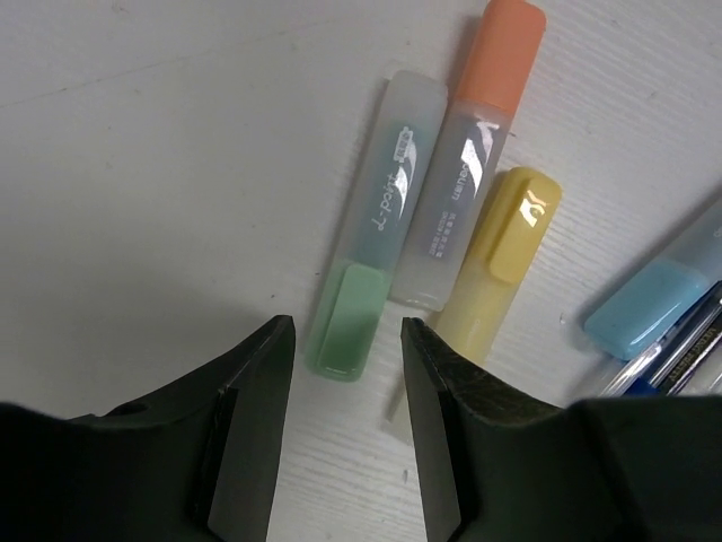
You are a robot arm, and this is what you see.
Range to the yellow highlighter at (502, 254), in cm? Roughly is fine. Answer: 17 cm
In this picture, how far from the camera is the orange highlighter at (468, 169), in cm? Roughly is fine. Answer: 17 cm
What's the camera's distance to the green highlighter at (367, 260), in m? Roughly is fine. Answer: 0.17 m
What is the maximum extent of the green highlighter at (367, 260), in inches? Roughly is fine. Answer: 5 in
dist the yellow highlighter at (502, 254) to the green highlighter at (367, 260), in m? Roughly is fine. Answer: 0.05 m
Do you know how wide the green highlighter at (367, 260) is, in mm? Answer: 24 mm
